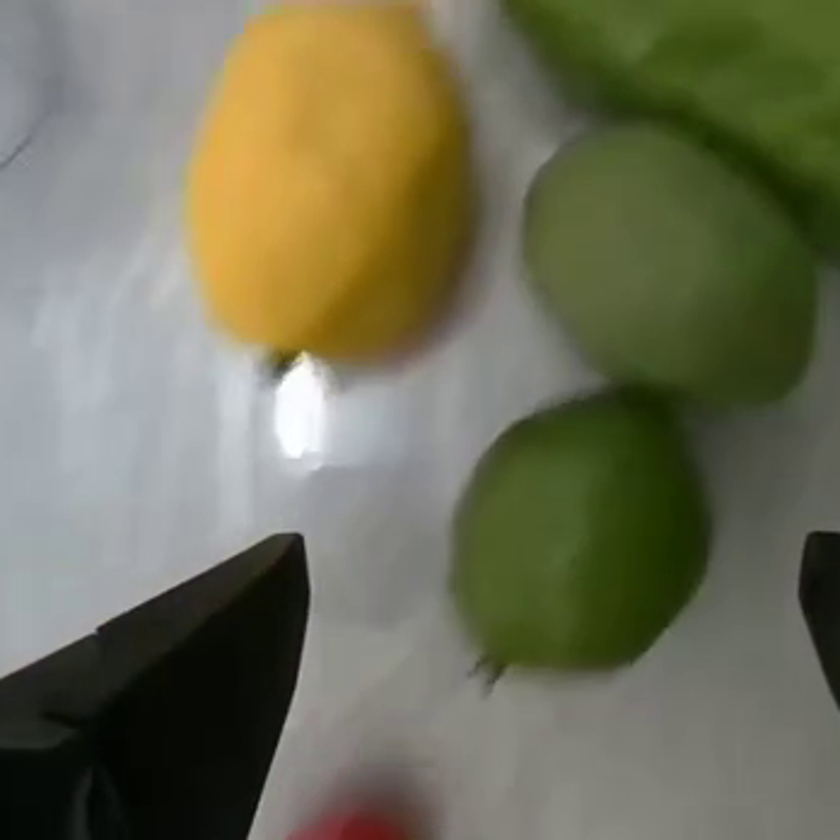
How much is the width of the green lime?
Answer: 5.5 cm.
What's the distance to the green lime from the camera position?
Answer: 14.2 cm.
